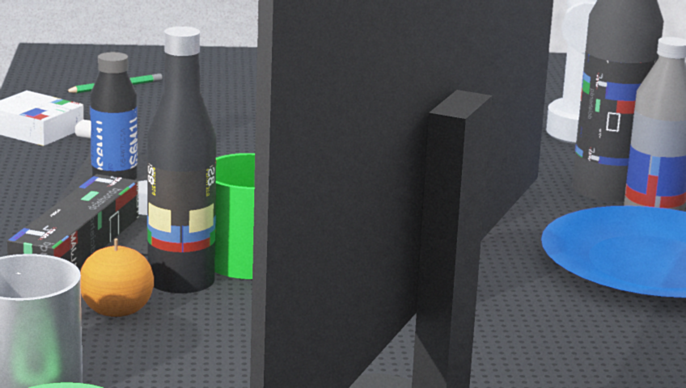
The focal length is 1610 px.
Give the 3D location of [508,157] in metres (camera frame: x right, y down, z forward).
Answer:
(0.128, -0.028, 1.248)

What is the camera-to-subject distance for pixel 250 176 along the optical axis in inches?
59.46

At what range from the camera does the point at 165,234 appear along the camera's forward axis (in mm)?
1406

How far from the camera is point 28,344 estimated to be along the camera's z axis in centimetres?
119.5

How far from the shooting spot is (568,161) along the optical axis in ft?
5.85

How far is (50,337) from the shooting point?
120.0cm

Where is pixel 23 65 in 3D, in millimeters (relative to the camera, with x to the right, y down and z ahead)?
(-402, -161, 2027)

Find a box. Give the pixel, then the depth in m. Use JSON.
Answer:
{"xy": [81, 221], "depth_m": 1.460}

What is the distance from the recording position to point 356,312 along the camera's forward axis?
3.218 ft

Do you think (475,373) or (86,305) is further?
(86,305)

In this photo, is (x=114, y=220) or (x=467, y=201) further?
(x=114, y=220)

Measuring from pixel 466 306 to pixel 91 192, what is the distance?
530 millimetres

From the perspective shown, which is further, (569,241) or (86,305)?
(569,241)

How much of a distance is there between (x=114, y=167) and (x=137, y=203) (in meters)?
0.10

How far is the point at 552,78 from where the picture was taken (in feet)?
6.78

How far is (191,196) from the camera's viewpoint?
4.570 feet

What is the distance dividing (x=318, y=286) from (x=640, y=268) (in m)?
0.66

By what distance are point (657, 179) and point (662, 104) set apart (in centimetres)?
7.9
